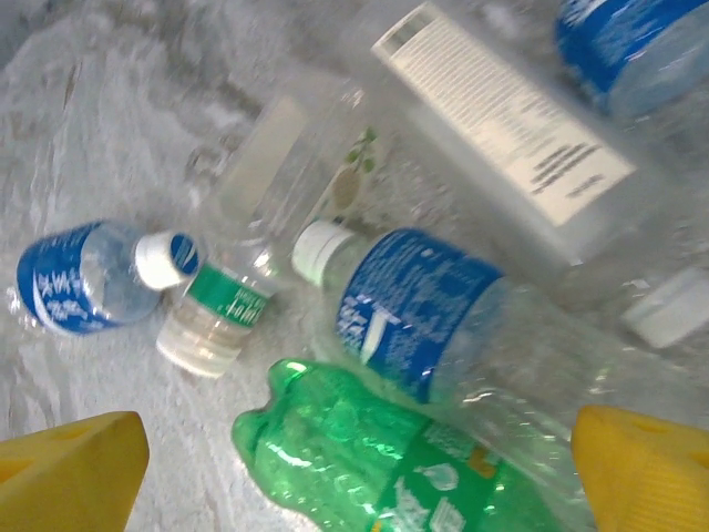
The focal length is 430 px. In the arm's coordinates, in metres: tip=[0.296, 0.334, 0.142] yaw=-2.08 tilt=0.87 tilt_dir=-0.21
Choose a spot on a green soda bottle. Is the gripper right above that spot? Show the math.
Green soda bottle: at (377, 467)
Where the gripper would land: (426, 432)
Error right in the image ≈ -0.016 m
Error up in the image ≈ -0.011 m
Image right, in the arm's axes = (cos(yaw), sin(yaw)) = (cos(-2.08), sin(-2.08)) = (-0.487, -0.873)
Image up, in the arm's axes = (-sin(yaw), cos(yaw)) = (0.873, -0.487)
Move = error right * image right + error up * image up = -0.016 * (-0.487, -0.873) + (-0.011) * (0.873, -0.487) = (-0.002, 0.019) m
Target = tip + move = (0.296, 0.334) + (-0.002, 0.019) = (0.294, 0.353) m
Distance to move = sqrt((-0.002)^2 + 0.019^2) = 0.019 m
Lined up (within 0.02 m)? 0.019 < 0.02, so yes
